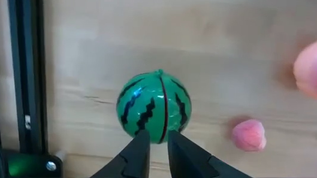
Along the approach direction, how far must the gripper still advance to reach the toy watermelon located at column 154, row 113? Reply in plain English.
Counting only the direction the gripper points, the toy watermelon located at column 154, row 113 is ahead of the jaw tips by 34 millimetres.
